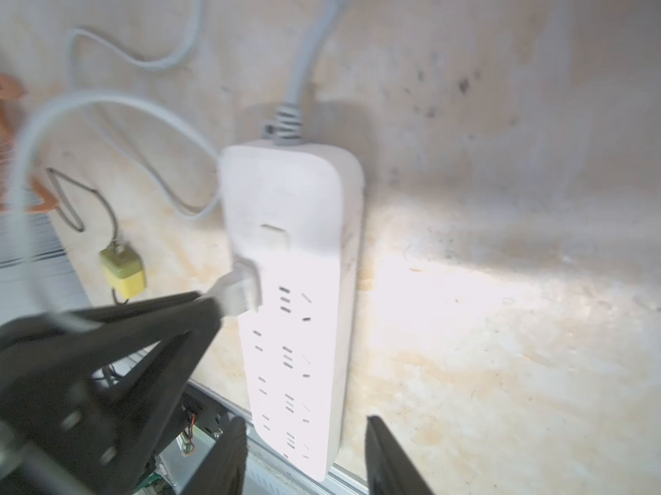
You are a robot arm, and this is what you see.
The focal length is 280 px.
The nearer to the camera, of pixel (199, 144) and pixel (22, 287), is pixel (199, 144).
Pixel (81, 194) is at a depth of 0.299 m.
By my estimate, pixel (338, 249) is 0.115 m from the camera.
The camera is separated from pixel (634, 89) by 0.085 m.
Pixel (280, 264) has a depth from the camera of 0.135 m.
